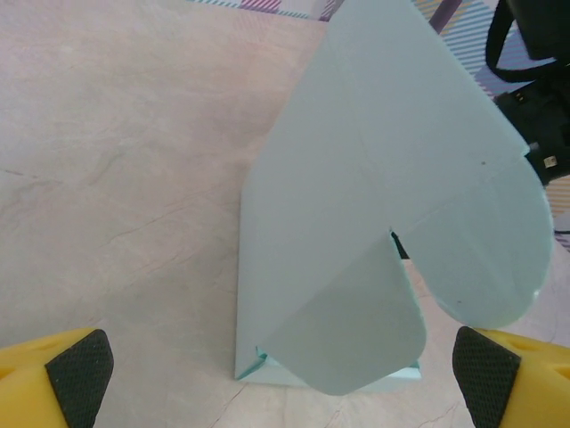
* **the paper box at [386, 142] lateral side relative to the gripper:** Right.
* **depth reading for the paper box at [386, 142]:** 11.8 cm.
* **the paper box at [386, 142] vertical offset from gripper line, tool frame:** Up: 4.3 cm.
